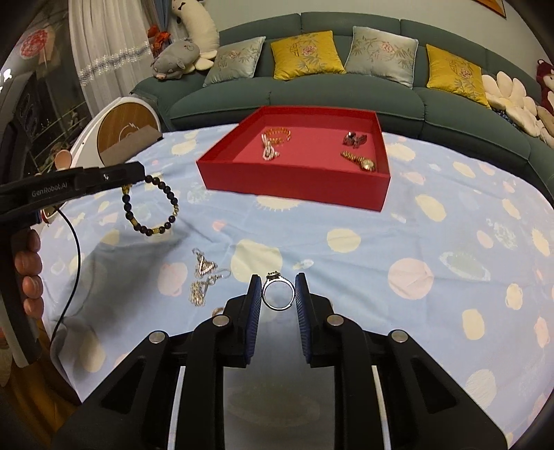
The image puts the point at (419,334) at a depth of 13 cm.
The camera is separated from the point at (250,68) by 109 cm.
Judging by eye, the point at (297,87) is 84 cm from the camera.
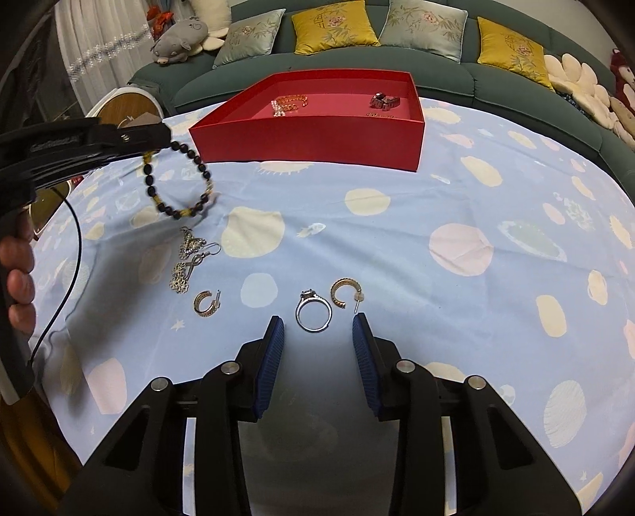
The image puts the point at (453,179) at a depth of 19 cm.
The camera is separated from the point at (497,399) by 5 cm.
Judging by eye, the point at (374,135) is 18 cm from the camera.
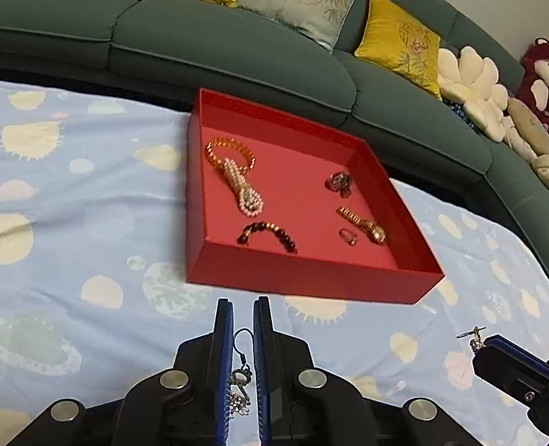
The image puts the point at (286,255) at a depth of 25 cm.
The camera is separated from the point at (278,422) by 7 cm.
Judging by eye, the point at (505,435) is 26 cm from the camera.
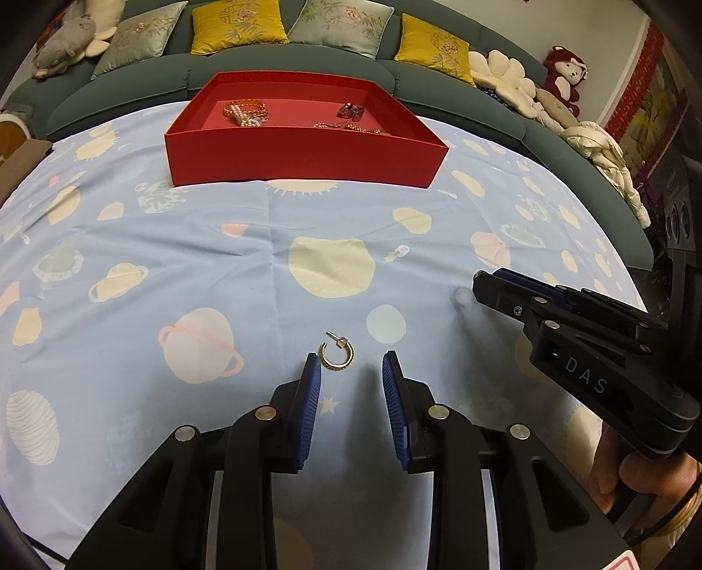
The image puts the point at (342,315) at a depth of 15 cm.
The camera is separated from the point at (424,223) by 21 cm.
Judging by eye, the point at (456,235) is 22 cm from the camera.
